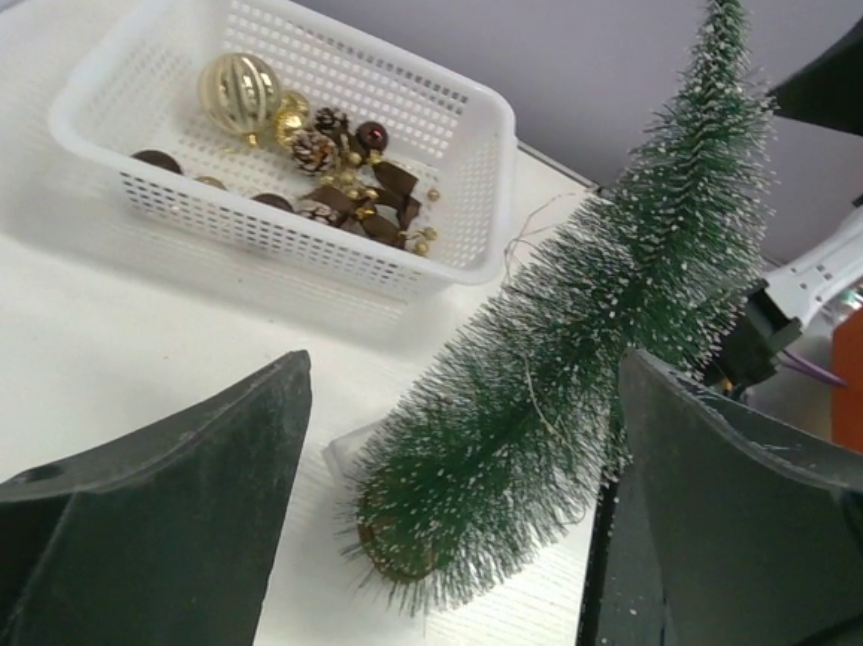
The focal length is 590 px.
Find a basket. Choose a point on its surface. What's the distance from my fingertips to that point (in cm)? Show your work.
Where the fingertips would meet: pixel (463, 361), depth ≈ 14.9 cm
Basket: pixel (126, 102), depth ≈ 47.5 cm
Ahead = object depth - fingertip depth = 47.5 - 14.9 = 32.6 cm
Right of the fingertips ≈ -28.2 cm
Down from the fingertips ≈ -17.4 cm
Total distance = √(ahead² + right² + down²) = √(32.6² + (-28.2)² + (-17.4)²) = 46.5 cm
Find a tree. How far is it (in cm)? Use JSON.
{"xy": [500, 443], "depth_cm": 27.9}
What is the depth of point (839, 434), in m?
0.653
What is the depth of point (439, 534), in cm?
31.7
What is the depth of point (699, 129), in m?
0.228
